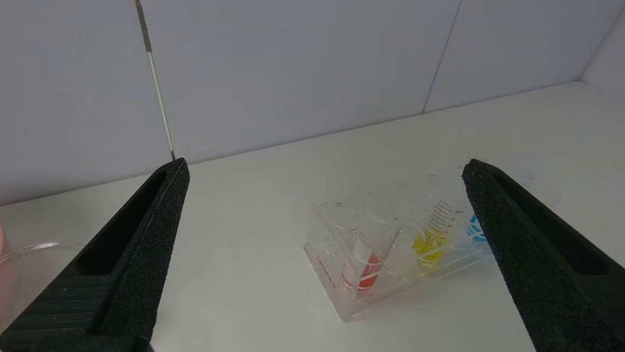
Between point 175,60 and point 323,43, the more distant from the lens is point 323,43.
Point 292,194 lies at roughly 43 cm from the camera.
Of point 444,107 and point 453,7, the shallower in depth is point 453,7.
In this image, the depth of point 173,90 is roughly 38 cm.
